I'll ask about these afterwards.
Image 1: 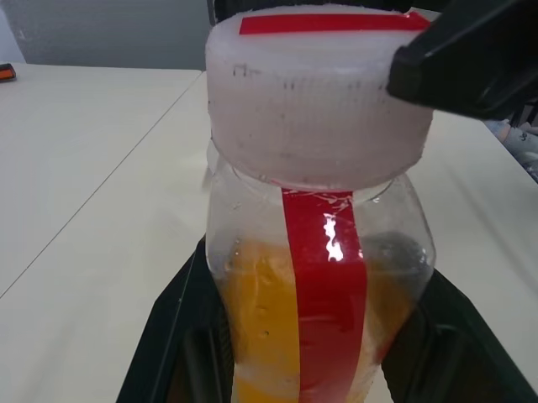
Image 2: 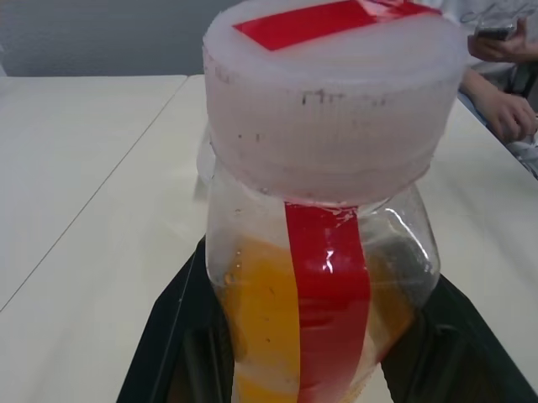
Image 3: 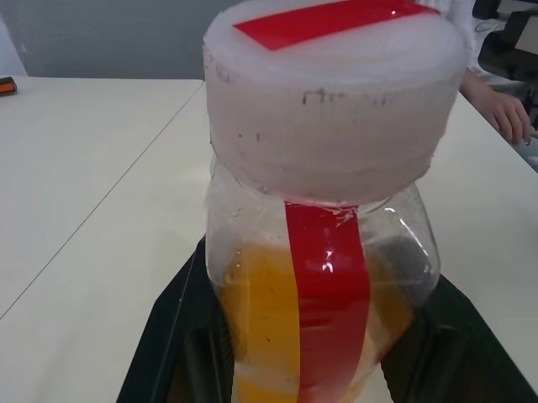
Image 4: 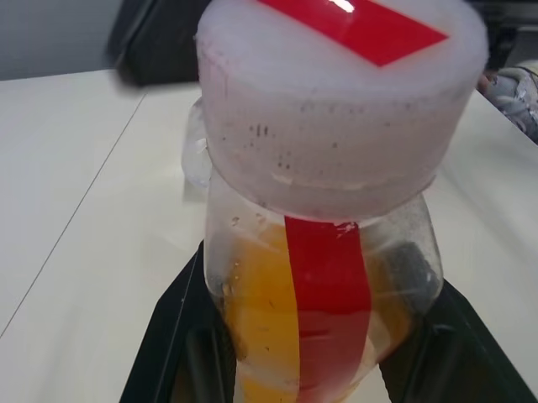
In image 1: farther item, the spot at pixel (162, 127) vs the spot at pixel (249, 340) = the spot at pixel (162, 127)
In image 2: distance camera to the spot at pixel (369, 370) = 6.9 centimeters
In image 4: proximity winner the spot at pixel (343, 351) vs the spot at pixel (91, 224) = the spot at pixel (343, 351)
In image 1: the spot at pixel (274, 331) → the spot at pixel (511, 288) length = 21.7 centimeters
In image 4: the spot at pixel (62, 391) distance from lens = 17.1 centimeters
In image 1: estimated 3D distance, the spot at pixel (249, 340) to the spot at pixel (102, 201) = 25.9 centimeters
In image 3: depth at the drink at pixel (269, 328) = 6.1 centimeters
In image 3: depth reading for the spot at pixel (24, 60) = 70.3 centimeters
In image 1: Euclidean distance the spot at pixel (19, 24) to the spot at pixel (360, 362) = 89.4 centimeters
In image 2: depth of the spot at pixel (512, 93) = 86.5 centimeters
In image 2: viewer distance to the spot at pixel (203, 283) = 6.6 centimeters
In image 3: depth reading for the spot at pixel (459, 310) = 6.6 centimeters
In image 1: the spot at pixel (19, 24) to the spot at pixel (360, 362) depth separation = 60.0 centimeters
